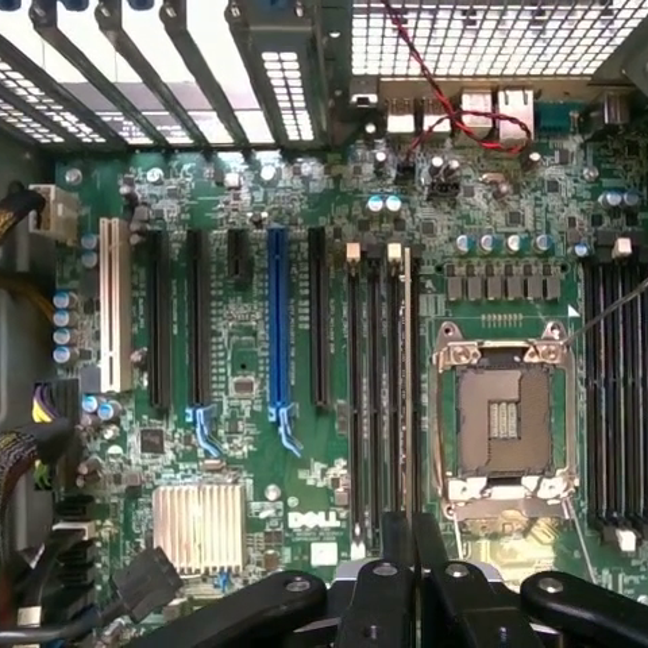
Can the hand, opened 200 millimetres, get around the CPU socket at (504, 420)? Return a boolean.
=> true
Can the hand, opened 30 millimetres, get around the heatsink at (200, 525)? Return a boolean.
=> false
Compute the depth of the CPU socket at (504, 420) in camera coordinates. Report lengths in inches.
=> 10.9 inches
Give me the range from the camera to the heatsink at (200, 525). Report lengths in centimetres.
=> 26.8 centimetres
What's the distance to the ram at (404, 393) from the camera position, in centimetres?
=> 27.6 centimetres
